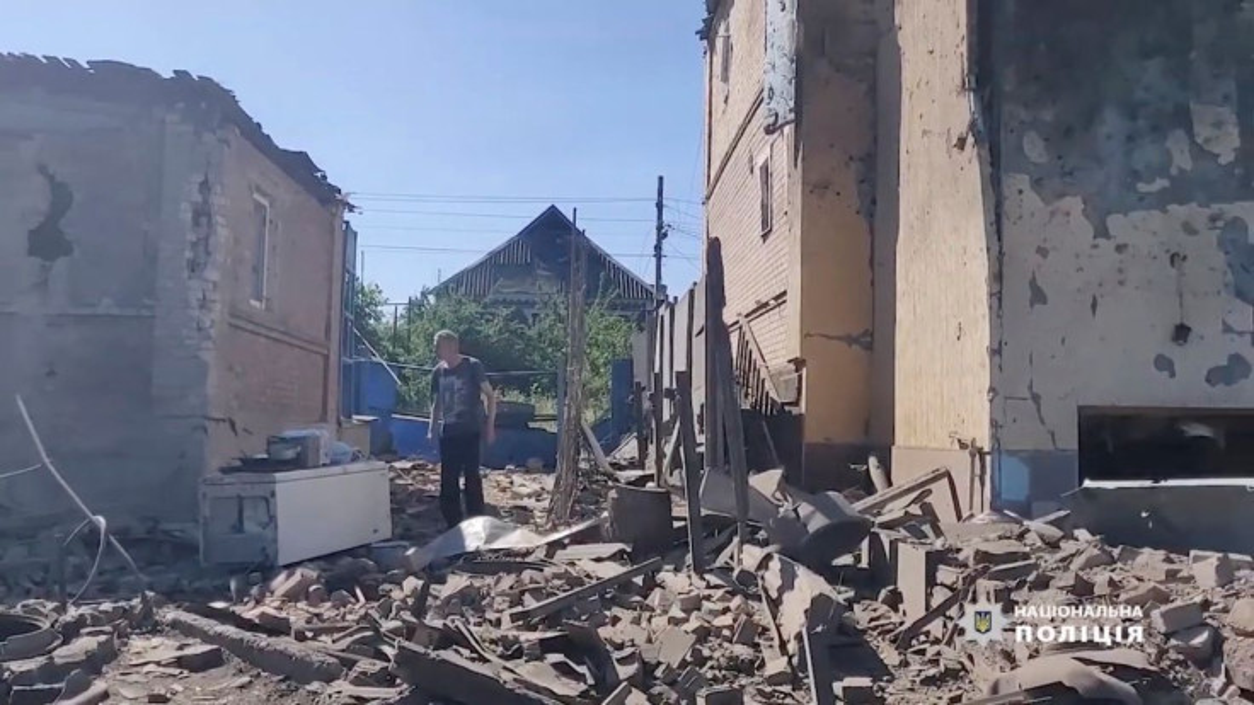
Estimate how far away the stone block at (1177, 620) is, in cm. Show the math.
Edges: (1150, 624), (1203, 610)
Actual size: about 22.2 cm
Apparent size = sqrt((1203 - 1150)^2 + (624 - 610)^2) = 55 px
Focal length: about 1090 px
Depth = focal length * actual size / apparent size = 1090 * 22.2 / 55 = 440.0 cm
